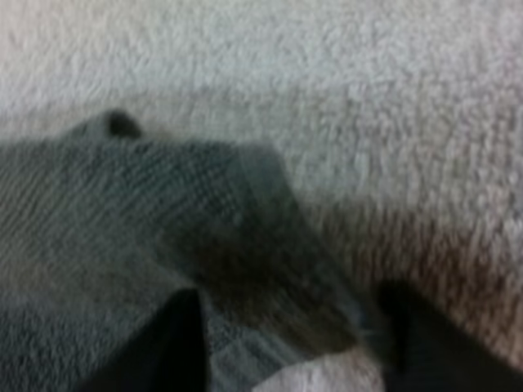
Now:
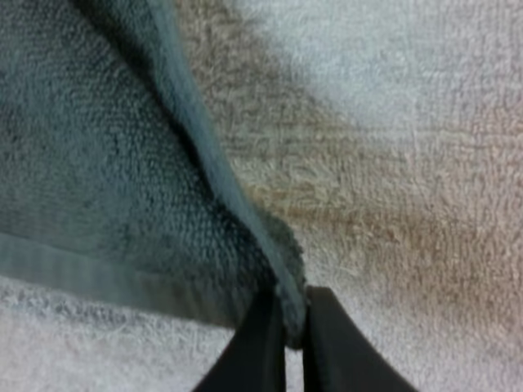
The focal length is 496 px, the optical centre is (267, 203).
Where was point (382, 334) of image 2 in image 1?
out of view
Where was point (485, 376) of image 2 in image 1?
out of view
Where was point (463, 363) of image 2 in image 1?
out of view
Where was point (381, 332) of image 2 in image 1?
out of view
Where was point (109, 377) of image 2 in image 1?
out of view
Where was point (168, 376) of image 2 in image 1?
out of view
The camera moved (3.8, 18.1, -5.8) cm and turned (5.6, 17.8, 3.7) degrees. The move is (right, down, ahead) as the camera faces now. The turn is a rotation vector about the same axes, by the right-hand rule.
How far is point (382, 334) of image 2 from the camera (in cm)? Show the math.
Match in image 1: out of view, so can't triangulate
Depth ≈ 18.5 cm
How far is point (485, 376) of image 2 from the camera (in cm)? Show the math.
Match in image 1: out of view, so can't triangulate
Depth ≈ 17.9 cm
